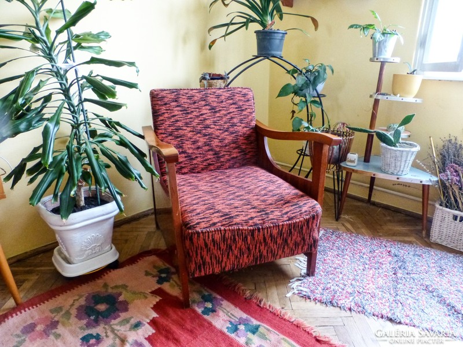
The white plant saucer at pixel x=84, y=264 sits 1.6 m from the camera.
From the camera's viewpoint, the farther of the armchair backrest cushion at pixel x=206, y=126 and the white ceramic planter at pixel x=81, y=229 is the armchair backrest cushion.
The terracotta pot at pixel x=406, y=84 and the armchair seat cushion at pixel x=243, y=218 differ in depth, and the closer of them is the armchair seat cushion.
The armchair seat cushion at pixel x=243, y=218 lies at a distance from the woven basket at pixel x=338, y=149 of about 0.8 m.
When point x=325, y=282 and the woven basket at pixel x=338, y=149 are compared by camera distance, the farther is the woven basket at pixel x=338, y=149.
